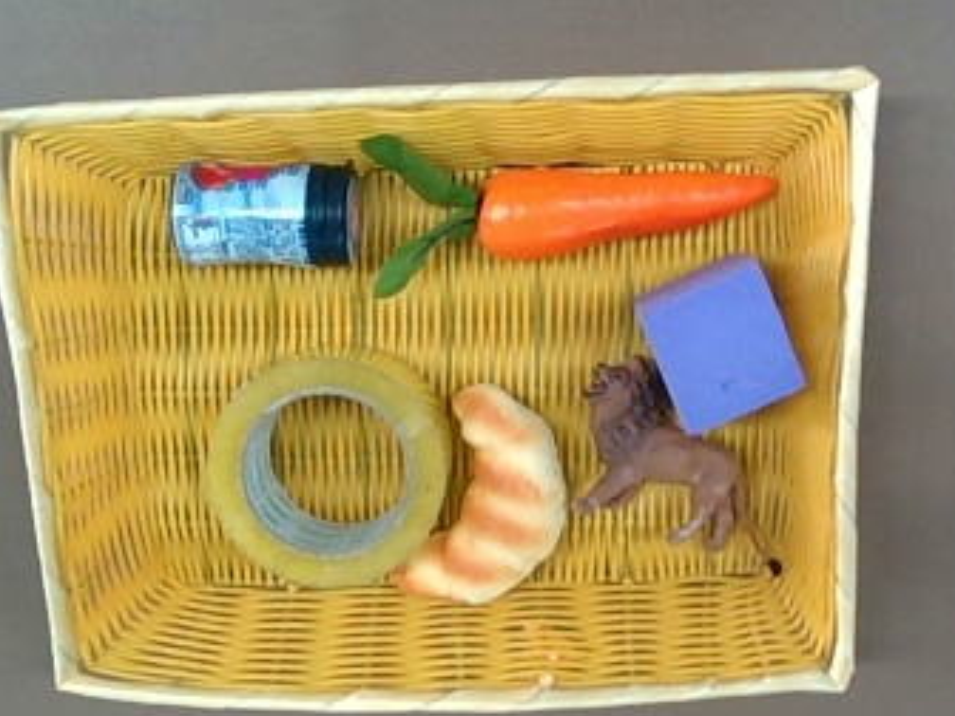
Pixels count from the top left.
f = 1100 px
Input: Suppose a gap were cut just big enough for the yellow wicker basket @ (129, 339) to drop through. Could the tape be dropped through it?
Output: Yes.
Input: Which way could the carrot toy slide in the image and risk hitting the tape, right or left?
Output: Left.
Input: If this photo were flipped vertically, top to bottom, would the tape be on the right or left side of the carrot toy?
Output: Left.
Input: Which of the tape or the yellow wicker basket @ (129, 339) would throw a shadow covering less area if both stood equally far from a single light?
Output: The tape.
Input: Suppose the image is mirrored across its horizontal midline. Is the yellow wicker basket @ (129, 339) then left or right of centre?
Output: Left.
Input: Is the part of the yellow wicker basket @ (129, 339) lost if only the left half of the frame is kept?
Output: No.
